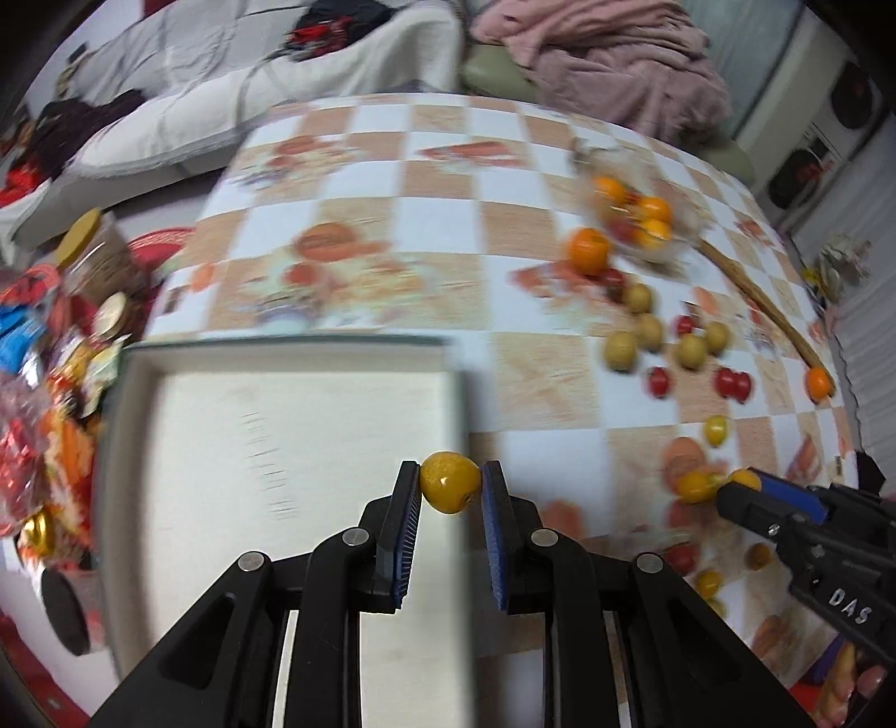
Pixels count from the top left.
### Do you know how wide the yellow cherry tomato at (449, 476) is? Answer in inches.
0.8

### I'd like to know which is nearer the camera: the white tray or the yellow cherry tomato at (449, 476).
yellow cherry tomato

